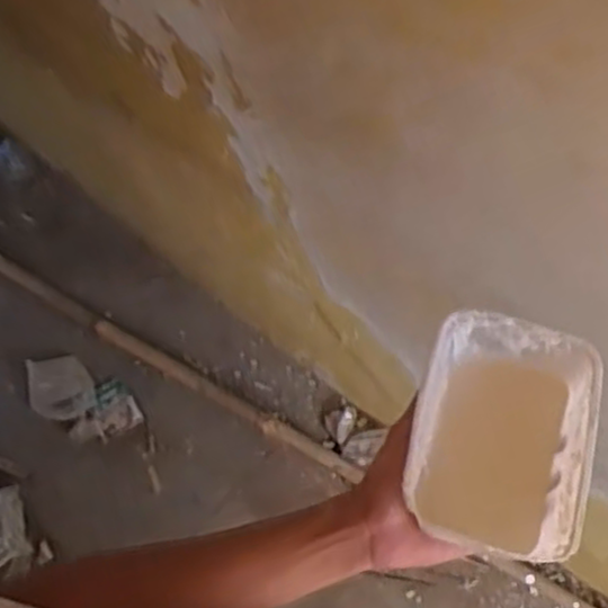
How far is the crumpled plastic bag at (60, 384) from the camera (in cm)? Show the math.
Edge pixels: (28, 388), (94, 388)
Actual span: about 13.8 cm
Span in the image = 94 - 28 = 66 px
Focal length: about 850 px
Depth = focal length * actual span / span in the image = 850 * 13.8 / 66 = 177.7 cm
